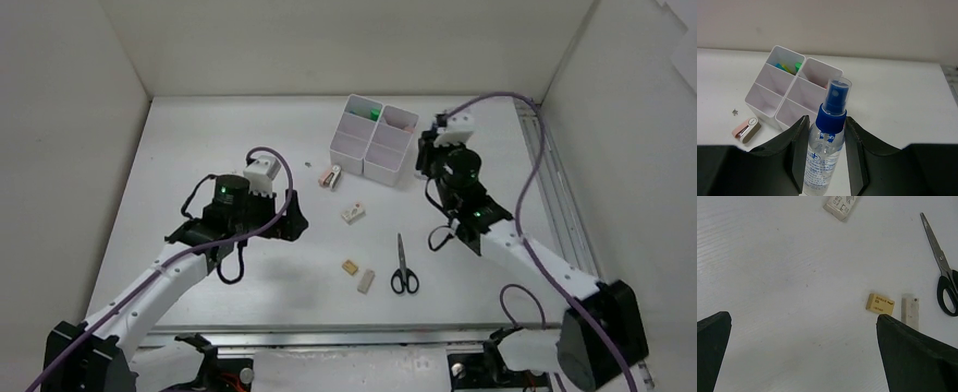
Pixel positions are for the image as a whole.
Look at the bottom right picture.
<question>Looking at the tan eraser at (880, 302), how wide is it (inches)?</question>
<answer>Approximately 1.0 in.</answer>
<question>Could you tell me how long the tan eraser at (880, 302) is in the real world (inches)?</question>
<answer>Approximately 1.4 in.</answer>
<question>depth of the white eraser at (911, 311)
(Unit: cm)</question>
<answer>Approximately 32.1 cm.</answer>
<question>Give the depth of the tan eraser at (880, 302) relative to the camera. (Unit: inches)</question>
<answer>Approximately 12.0 in.</answer>
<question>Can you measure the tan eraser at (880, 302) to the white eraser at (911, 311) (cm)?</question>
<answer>Approximately 5.0 cm.</answer>
